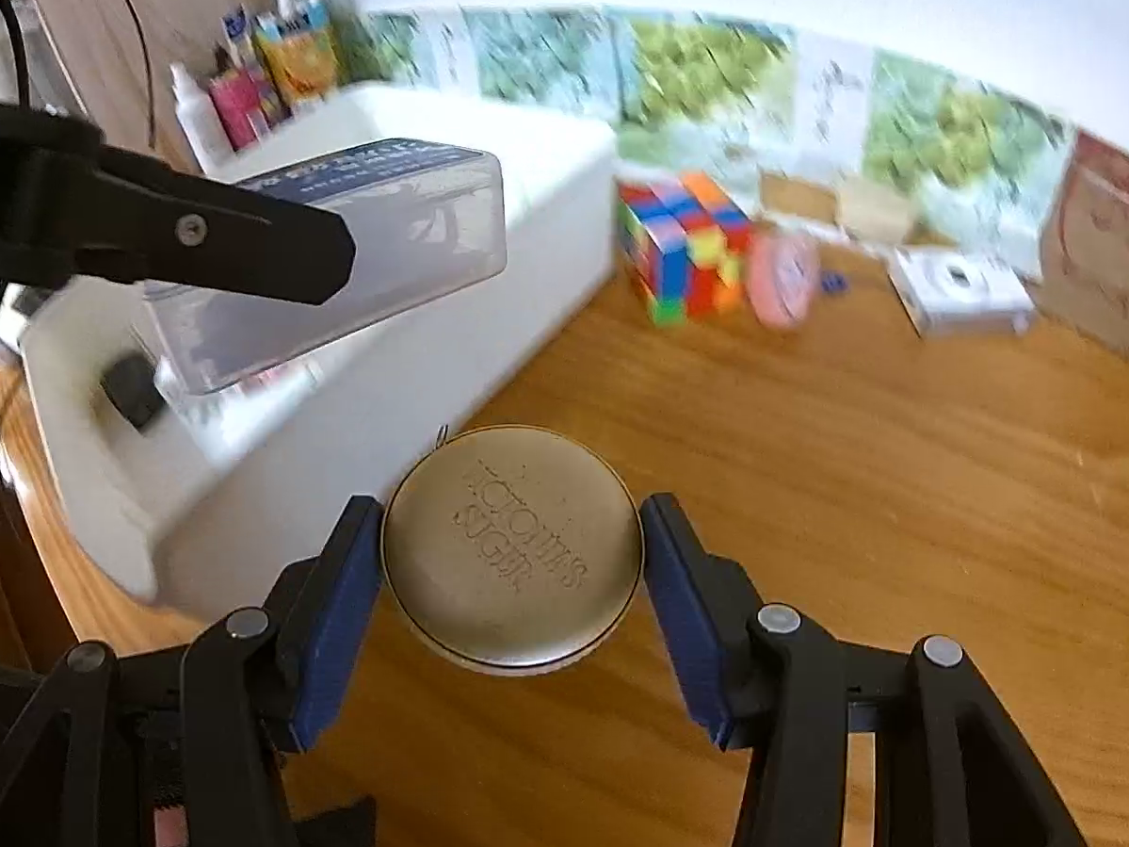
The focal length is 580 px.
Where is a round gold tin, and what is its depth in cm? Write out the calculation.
Pixel: (511, 545)
Edge pixels: (380, 550), (641, 550)
Size in pixels = 641 − 380 = 261 px
Physical size ≈ 5.1 cm
Distance from the camera = focal length × physical size / size in pixels = 580 × 5.1 / 261 = 11.3 cm
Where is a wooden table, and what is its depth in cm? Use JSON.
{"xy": [883, 494], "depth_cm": 22.0}
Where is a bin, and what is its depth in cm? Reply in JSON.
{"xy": [412, 277], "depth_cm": 12.9}
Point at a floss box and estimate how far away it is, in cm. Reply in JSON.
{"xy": [366, 262], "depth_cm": 12.1}
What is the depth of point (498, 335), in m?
0.273
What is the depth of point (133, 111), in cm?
48.8
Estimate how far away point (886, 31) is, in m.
0.284
